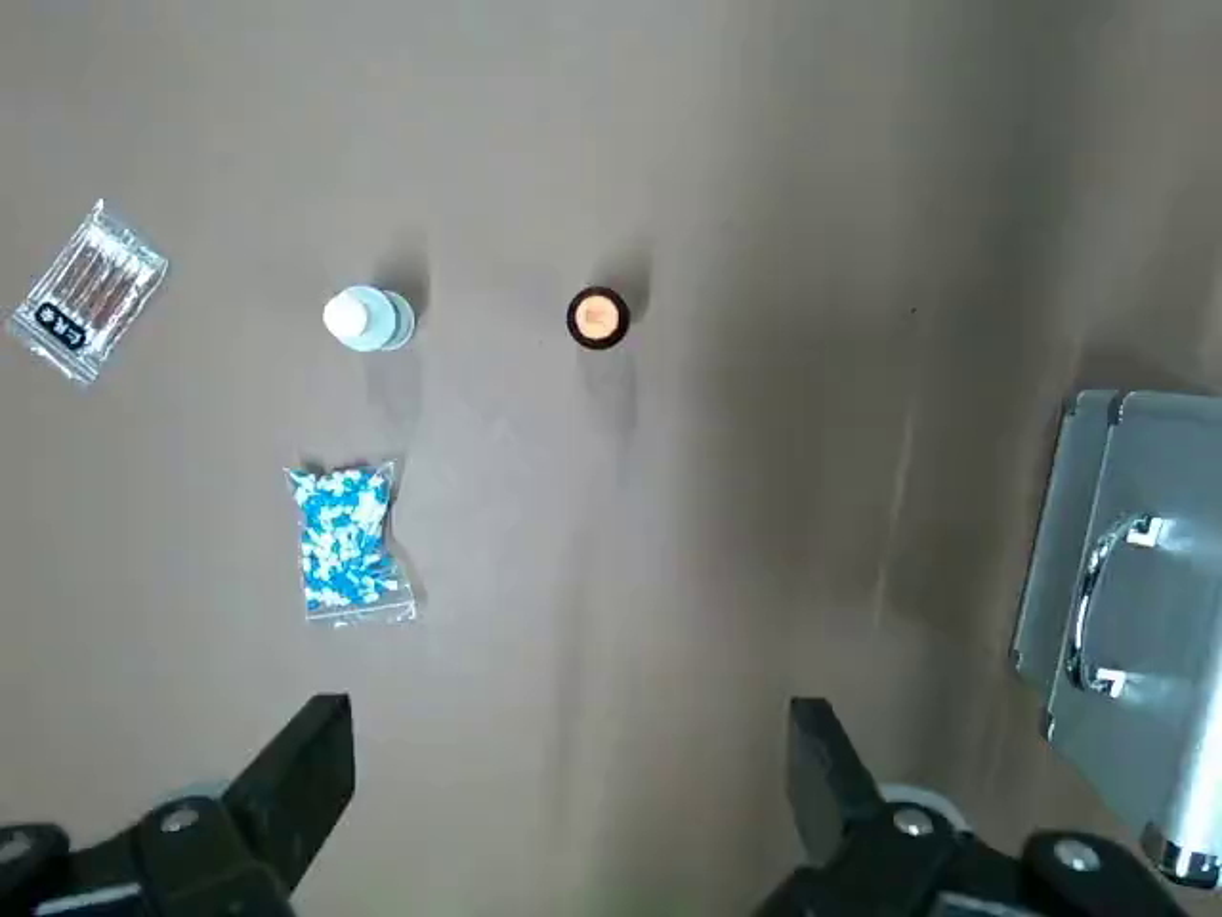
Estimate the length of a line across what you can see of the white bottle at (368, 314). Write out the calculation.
Real size: about 4.3 cm
Opposite edges: (368, 287), (368, 350)
Size in pixels = 350 - 287 = 63 px
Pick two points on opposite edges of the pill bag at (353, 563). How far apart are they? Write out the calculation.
Real size: about 13.1 cm
Opposite edges: (341, 471), (362, 622)
Size in pixels = sqrt((362 - 341)^2 + (622 - 471)^2) = 152 px
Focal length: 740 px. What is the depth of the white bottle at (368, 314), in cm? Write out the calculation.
Distance from the camera = focal length * real size / size in pixels = 740 * 4.3 / 63 = 50.5 cm
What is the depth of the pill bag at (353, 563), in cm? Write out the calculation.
Distance from the camera = focal length * real size / size in pixels = 740 * 13.1 / 152 = 63.8 cm
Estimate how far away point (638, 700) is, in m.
0.643
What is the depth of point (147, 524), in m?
0.615
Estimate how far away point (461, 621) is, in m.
0.631
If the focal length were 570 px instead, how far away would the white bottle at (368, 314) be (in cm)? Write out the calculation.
Distance from the camera = focal length * real size / size in pixels = 570 * 4.3 / 63 = 38.9 cm
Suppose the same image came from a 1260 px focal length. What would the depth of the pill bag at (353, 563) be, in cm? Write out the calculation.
Distance from the camera = focal length * real size / size in pixels = 1260 * 13.1 / 152 = 108.6 cm
